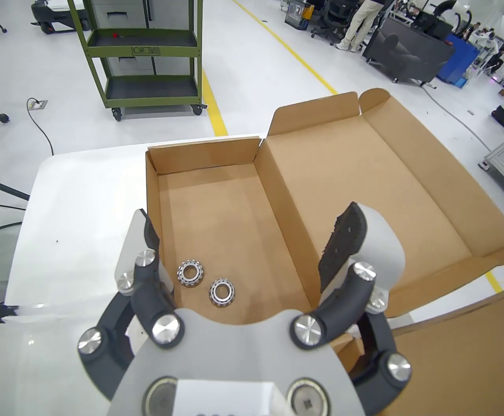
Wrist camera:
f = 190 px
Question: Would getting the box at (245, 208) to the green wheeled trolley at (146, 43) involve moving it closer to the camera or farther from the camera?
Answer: farther

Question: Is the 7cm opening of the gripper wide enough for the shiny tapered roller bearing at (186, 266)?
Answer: yes

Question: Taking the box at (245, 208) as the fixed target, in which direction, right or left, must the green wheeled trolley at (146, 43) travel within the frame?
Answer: right

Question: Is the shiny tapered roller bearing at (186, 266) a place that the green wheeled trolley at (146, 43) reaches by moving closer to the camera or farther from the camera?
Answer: closer

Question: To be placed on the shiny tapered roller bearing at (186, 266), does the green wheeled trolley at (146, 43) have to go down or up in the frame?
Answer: down

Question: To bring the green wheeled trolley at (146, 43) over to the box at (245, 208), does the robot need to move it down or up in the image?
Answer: down

